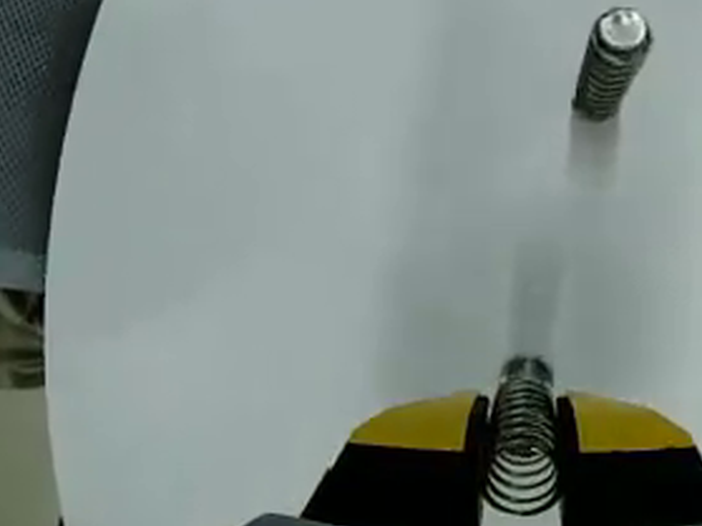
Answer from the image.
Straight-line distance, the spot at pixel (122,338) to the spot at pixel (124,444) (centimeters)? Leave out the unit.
4.8
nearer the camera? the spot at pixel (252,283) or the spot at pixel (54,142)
spot at pixel (252,283)
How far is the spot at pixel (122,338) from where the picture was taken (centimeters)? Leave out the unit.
21.5
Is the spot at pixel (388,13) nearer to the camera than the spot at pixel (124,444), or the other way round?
spot at pixel (388,13)
